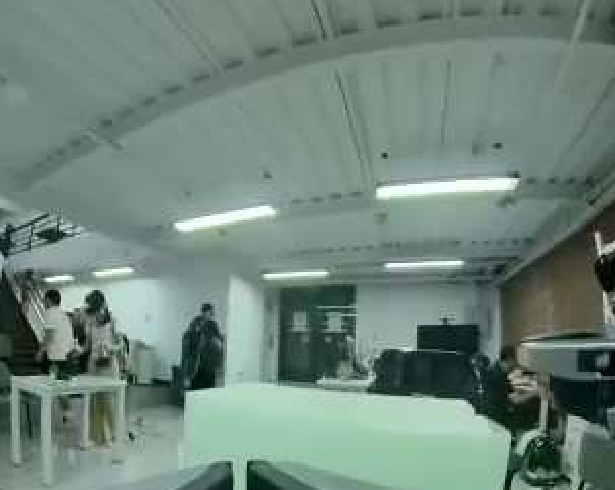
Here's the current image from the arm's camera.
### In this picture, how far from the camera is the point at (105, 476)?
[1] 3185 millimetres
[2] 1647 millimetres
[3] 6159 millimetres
[2]

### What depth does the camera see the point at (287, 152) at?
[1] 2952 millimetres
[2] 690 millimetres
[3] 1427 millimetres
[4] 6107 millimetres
[1]

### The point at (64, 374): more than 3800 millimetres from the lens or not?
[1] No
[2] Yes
[1]

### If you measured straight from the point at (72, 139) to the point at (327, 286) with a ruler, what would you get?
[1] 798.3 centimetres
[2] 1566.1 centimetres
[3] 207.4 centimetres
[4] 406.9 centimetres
[4]

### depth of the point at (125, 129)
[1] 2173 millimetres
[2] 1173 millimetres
[1]

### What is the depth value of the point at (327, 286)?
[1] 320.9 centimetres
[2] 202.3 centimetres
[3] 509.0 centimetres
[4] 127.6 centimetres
[3]

